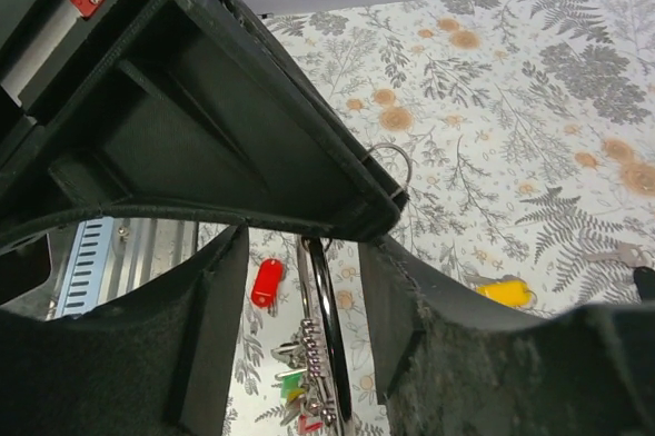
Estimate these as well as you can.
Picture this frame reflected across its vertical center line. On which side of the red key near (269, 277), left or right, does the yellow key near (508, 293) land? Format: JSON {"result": "left"}
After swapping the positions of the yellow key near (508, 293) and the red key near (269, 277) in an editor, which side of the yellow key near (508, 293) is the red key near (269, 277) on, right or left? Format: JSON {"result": "right"}
